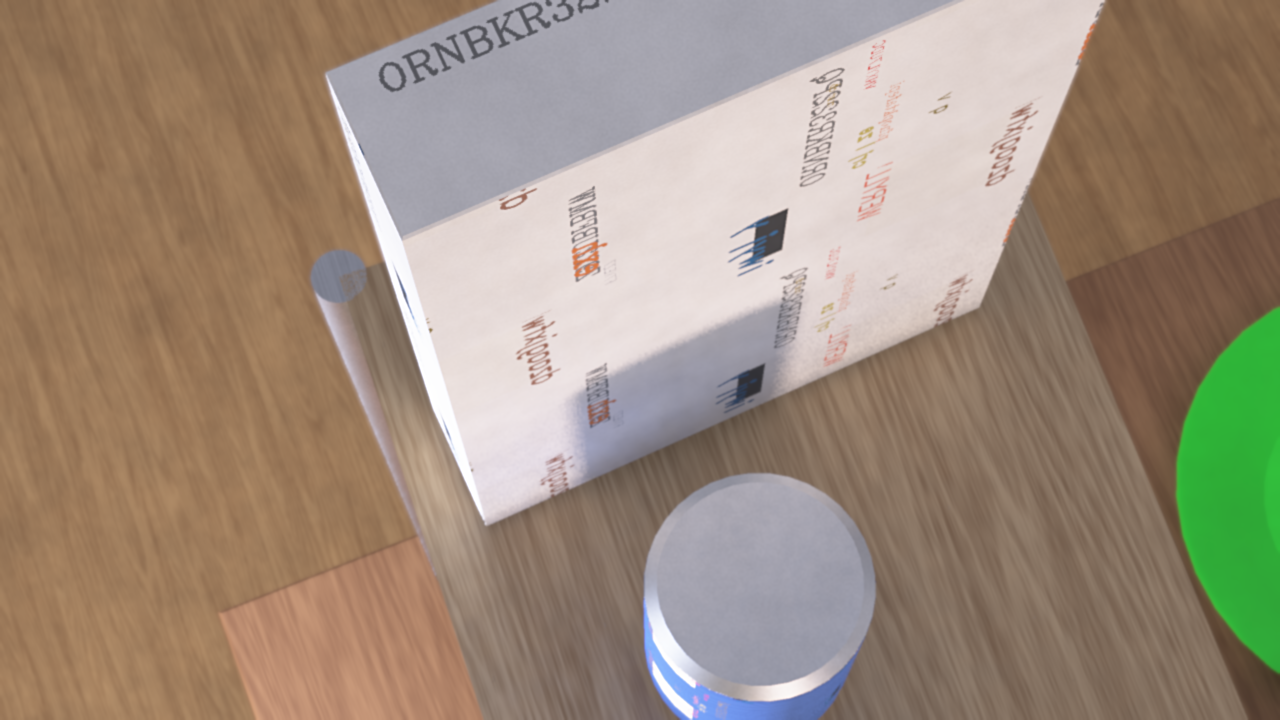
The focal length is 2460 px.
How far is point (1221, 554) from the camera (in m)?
1.432
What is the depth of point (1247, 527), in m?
1.445
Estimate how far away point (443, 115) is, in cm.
60.7
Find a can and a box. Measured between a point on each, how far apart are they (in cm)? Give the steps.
Can: at (756, 601), depth ≈ 77.8 cm
Box: at (687, 204), depth ≈ 66.6 cm
Difference in the image plane ≈ 12.1 cm
Depth difference = 77.8 - 66.6 = 11.2 cm
Total distance = sqrt(difference in the image plane^2 + depth difference^2) = sqrt(12.1^2 + 11.2^2) = 16.5 cm
